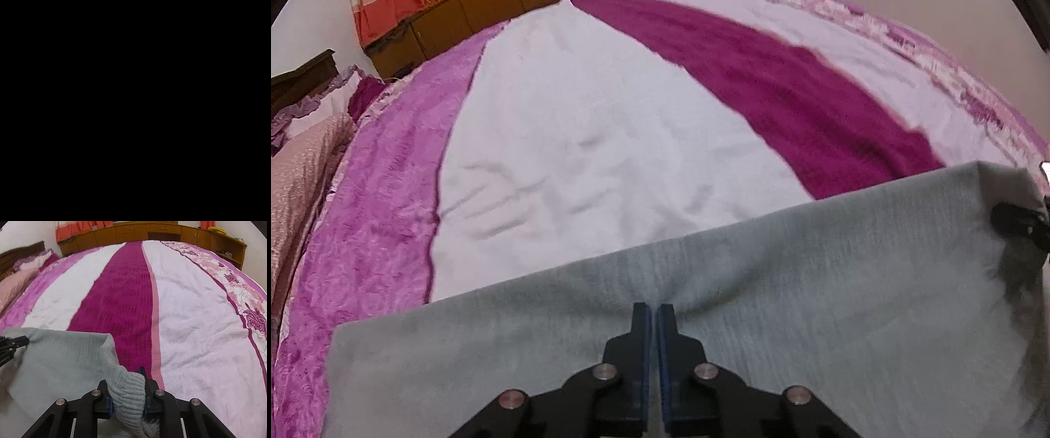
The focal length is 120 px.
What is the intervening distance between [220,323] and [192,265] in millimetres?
316

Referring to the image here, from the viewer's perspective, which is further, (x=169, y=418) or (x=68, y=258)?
(x=68, y=258)

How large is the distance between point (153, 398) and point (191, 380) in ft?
0.277

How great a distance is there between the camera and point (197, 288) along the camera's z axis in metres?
0.252

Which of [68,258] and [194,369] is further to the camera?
[68,258]

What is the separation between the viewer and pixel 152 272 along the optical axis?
0.339m

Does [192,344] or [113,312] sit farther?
[113,312]

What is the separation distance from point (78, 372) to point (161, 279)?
29.2 centimetres

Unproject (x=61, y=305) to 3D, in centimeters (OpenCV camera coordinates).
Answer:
(-20.6, -7.4, 28.9)

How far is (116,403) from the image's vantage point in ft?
0.231

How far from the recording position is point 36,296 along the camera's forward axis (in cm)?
41.9

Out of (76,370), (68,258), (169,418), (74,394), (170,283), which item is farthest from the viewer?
(68,258)

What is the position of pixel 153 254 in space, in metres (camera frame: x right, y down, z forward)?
(0.108, -0.405, 0.529)

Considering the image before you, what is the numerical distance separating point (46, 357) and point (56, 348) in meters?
0.030

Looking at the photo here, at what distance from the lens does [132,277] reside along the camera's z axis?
323mm

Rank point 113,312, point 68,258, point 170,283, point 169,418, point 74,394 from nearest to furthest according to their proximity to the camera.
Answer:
point 169,418 < point 74,394 < point 113,312 < point 170,283 < point 68,258

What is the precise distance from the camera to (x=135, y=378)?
8.5 cm

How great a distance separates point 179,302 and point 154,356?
132mm

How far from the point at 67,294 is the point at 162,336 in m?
0.328

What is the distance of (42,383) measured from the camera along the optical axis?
0.134m

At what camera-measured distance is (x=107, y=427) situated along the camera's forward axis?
0.310 ft

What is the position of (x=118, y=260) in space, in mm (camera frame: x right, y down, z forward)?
(-69, -346, 506)

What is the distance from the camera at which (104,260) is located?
1.768ft
